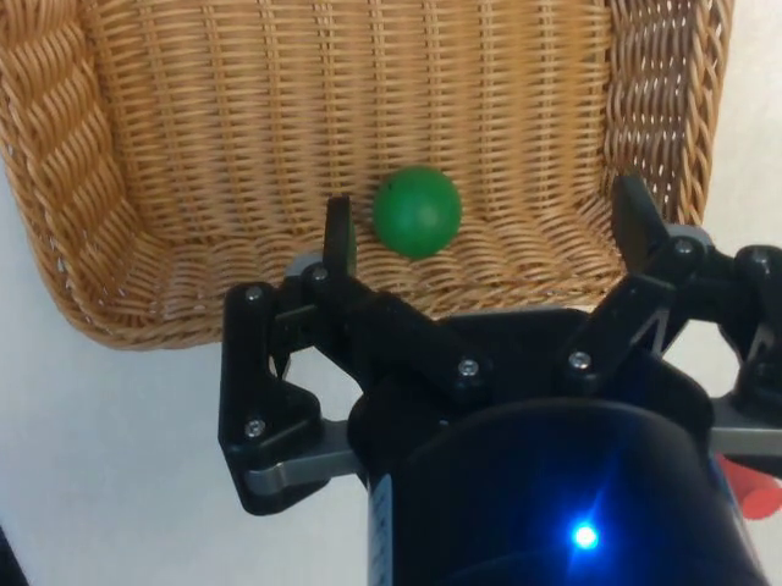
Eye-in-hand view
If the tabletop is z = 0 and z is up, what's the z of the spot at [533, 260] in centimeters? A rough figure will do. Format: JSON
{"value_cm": 4}
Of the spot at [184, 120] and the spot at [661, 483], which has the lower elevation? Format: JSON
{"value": "spot at [184, 120]"}
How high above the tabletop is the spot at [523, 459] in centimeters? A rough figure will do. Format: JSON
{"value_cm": 28}
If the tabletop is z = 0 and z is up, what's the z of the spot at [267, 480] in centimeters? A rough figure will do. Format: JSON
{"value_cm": 25}
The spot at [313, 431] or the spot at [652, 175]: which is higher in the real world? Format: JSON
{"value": "spot at [313, 431]"}
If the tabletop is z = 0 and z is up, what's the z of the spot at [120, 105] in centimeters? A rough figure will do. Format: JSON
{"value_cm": 0}
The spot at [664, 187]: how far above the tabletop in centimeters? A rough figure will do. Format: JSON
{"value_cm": 4}
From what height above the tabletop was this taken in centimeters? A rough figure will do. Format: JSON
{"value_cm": 37}
